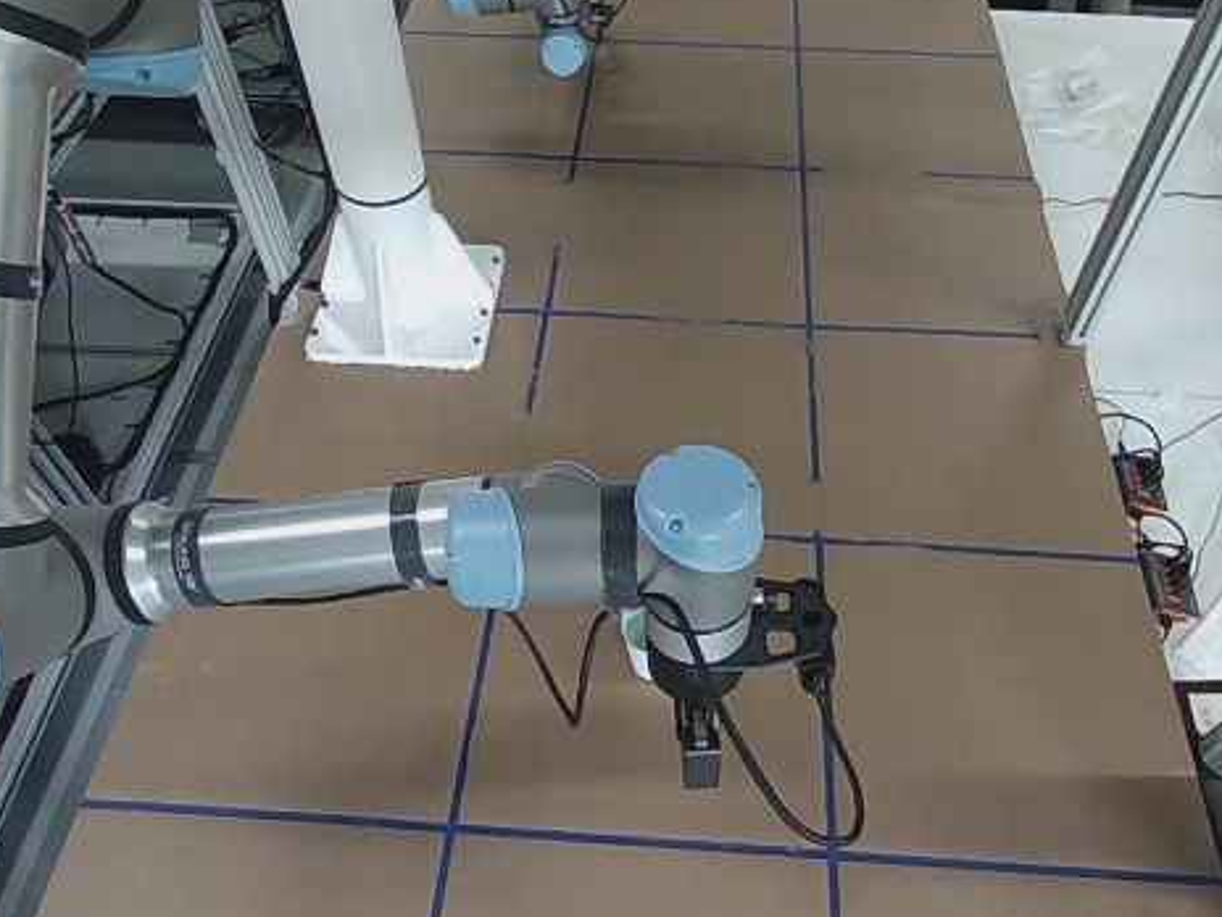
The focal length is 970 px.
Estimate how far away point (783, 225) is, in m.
1.61
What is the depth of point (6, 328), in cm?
58.0
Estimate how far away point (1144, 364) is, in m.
1.57
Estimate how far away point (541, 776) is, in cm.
105.4
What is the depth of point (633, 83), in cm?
186.3
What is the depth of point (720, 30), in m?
1.96
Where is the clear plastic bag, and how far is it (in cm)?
(1078, 104), 194.8 cm
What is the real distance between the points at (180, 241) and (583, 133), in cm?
152.4
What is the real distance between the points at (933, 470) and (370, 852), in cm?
84.9
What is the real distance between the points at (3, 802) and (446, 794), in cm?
125.5
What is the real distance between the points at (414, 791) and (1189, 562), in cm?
102.8
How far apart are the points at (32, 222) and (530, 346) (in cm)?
88.8
